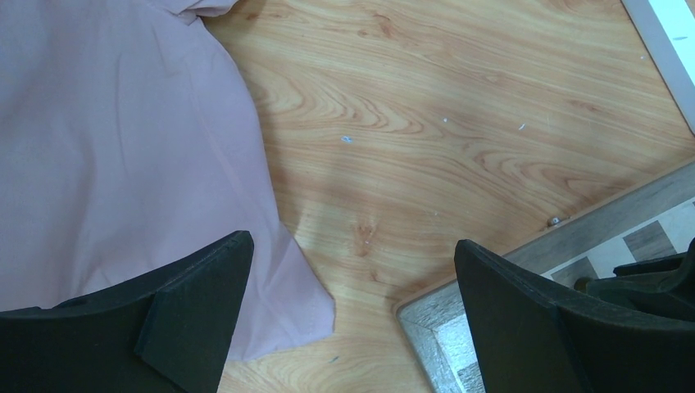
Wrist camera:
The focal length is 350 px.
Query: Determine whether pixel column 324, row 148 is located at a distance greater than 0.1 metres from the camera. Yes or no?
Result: yes
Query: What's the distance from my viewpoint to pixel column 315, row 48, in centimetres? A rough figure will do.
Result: 30 centimetres
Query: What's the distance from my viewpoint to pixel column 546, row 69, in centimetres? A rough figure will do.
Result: 30 centimetres
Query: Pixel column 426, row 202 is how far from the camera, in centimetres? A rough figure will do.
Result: 28 centimetres
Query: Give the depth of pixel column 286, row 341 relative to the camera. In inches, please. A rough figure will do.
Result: 10 inches
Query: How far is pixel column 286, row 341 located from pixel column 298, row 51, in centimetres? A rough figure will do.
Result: 23 centimetres
